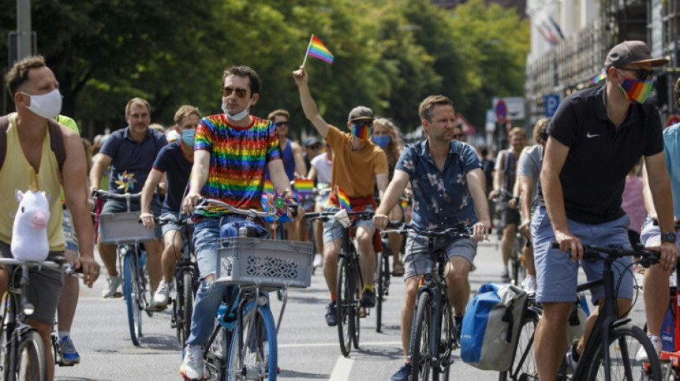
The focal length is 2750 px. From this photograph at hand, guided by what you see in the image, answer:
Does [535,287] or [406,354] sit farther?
[535,287]

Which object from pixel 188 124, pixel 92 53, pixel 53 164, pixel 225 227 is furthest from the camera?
pixel 92 53

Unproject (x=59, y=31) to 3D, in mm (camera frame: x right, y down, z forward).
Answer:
(-7213, -4079, 70687)

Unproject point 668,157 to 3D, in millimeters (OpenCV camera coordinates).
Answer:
(1845, -185, 15445)

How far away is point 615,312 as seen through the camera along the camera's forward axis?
1218 centimetres

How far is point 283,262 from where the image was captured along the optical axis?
13.5 metres

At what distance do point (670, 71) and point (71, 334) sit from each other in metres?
16.2

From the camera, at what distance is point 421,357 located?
49.4ft

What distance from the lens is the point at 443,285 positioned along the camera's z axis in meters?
15.7

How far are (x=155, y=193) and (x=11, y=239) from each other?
11596mm

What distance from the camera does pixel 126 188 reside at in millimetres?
23266

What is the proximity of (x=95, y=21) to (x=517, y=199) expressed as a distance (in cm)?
4421

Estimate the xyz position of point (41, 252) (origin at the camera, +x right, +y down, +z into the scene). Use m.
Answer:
(-1.25, 0.26, 11.58)

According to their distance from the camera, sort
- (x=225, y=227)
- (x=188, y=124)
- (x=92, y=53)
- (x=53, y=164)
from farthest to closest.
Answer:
1. (x=92, y=53)
2. (x=188, y=124)
3. (x=225, y=227)
4. (x=53, y=164)

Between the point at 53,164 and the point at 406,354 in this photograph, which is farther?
the point at 406,354

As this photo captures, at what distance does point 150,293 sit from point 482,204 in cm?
702

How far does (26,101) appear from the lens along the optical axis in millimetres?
12062

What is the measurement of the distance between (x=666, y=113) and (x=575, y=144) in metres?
35.9

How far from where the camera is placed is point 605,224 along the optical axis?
43.5ft

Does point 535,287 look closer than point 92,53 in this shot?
Yes

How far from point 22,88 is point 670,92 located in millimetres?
32560

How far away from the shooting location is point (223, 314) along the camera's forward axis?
14437 mm

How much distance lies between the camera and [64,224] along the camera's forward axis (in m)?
17.4
